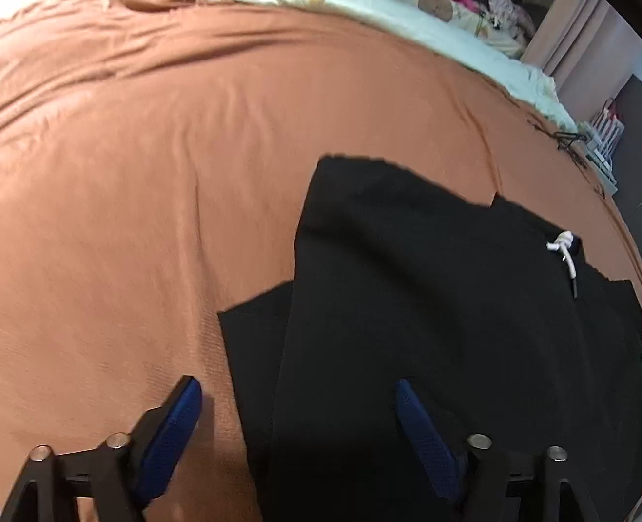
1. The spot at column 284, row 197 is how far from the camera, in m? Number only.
0.189
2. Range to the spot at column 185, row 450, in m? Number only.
0.101
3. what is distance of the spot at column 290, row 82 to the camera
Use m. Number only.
0.287
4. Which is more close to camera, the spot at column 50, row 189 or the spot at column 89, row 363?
spot at column 89, row 363
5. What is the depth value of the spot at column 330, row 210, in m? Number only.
0.160
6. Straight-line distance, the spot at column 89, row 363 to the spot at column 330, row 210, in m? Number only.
0.147
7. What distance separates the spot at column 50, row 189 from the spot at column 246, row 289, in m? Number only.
0.172
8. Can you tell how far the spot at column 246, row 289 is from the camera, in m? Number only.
0.149
